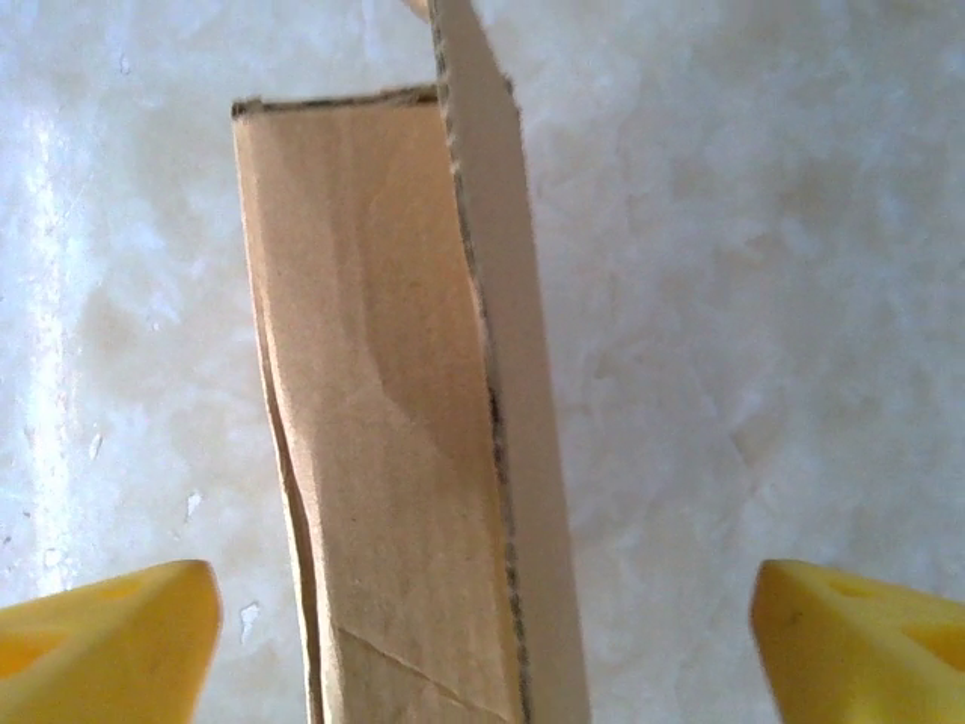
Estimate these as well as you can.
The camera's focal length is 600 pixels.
Is the gripper lined up with the box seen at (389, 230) to within 3 cm? nope
How far should the end effector advance along its axis to be level with the box (cm)? Digits only. 3.4
